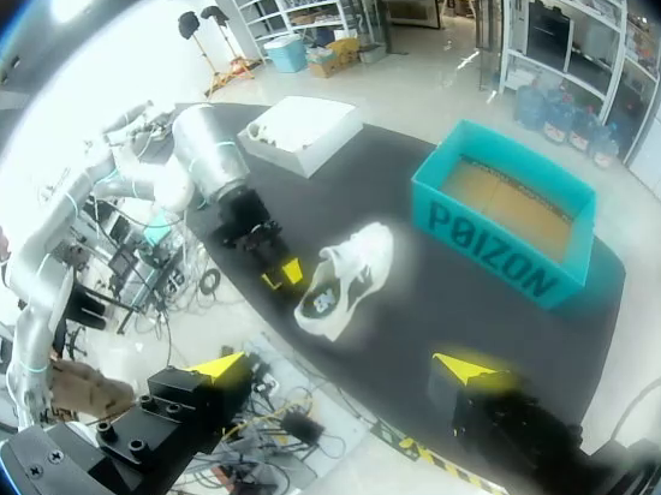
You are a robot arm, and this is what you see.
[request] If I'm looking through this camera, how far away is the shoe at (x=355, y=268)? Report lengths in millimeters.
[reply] Estimated at 489 millimeters.
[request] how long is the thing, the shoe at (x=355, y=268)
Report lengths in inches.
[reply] Maybe 10.5 inches.
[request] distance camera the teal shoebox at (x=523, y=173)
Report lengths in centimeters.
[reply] Somewhere near 51.5 centimeters.
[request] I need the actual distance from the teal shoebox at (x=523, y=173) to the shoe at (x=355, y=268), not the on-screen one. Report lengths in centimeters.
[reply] Just about 52.1 centimeters.
